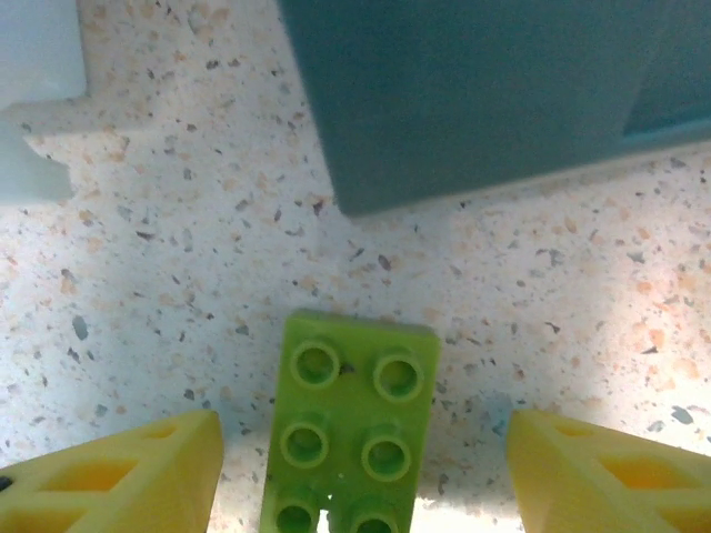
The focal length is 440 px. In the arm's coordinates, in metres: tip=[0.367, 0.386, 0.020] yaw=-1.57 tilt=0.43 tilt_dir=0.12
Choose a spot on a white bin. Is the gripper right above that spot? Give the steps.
White bin: at (33, 67)
Spot straight below the gripper: (363, 432)
Gap right in the image ~ -0.071 m
Gap up in the image ~ 0.079 m
Image right, in the arm's axes = (cos(yaw), sin(yaw)) = (cos(-1.57), sin(-1.57)) = (0.001, -1.000)
Image up, in the arm's axes = (-sin(yaw), cos(yaw)) = (1.000, 0.001)
Move = gap right * image right + gap up * image up = -0.071 * (0.001, -1.000) + 0.079 * (1.000, 0.001) = (0.079, 0.071) m
Goal = tip + move = (0.367, 0.386) + (0.079, 0.071) = (0.446, 0.457) m
Length of the move = sqrt(0.079**2 + 0.071**2) = 0.106 m
Lined up (within 0.02 m)? 0.106 >= 0.02, so no
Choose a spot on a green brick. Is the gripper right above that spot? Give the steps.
Green brick: at (350, 428)
Spot straight below the gripper: (363, 432)
Gap right in the image ~ -0.002 m
Gap up in the image ~ 0.003 m
Image right, in the arm's axes = (cos(yaw), sin(yaw)) = (cos(-1.57), sin(-1.57)) = (0.001, -1.000)
Image up, in the arm's axes = (-sin(yaw), cos(yaw)) = (1.000, 0.001)
Move = gap right * image right + gap up * image up = -0.002 * (0.001, -1.000) + 0.003 * (1.000, 0.001) = (0.003, 0.002) m
Goal = tip + move = (0.367, 0.386) + (0.003, 0.002) = (0.370, 0.388) m
Length of the move = sqrt(0.003**2 + 0.002**2) = 0.004 m
Lined up (within 0.02 m)? 0.004 < 0.02, so yes
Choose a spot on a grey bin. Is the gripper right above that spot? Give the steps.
Grey bin: at (499, 90)
Spot straight below the gripper: (363, 432)
Gap right in the image ~ 0.015 m
Gap up in the image ~ 0.052 m
Image right, in the arm's axes = (cos(yaw), sin(yaw)) = (cos(-1.57), sin(-1.57)) = (0.001, -1.000)
Image up, in the arm's axes = (-sin(yaw), cos(yaw)) = (1.000, 0.001)
Move = gap right * image right + gap up * image up = 0.015 * (0.001, -1.000) + 0.052 * (1.000, 0.001) = (0.052, -0.015) m
Goal = tip + move = (0.367, 0.386) + (0.052, -0.015) = (0.419, 0.371) m
Length of the move = sqrt(0.052**2 + (-0.015)**2) = 0.054 m
Lined up (within 0.02 m)? 0.054 >= 0.02, so no
